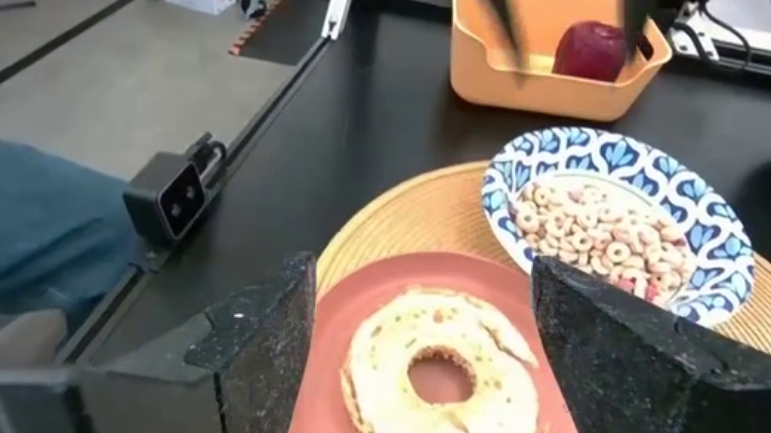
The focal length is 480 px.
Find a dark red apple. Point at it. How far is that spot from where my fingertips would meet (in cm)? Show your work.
Where the fingertips would meet: at (430, 274), depth ≈ 10.9 cm
Dark red apple: at (586, 50), depth ≈ 45.3 cm
Forward = object depth - fingertip depth = 45.3 - 10.9 = 34.4 cm
Right of the fingertips ≈ 18.2 cm
Down from the fingertips ≈ -15.3 cm
Total distance = √(forward² + right² + down²) = √(34.4² + 18.2² + (-15.3)²) = 41.8 cm
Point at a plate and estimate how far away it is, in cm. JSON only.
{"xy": [376, 287], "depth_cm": 30.9}
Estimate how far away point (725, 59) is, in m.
0.580
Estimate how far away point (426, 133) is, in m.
0.452
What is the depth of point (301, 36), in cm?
231.1
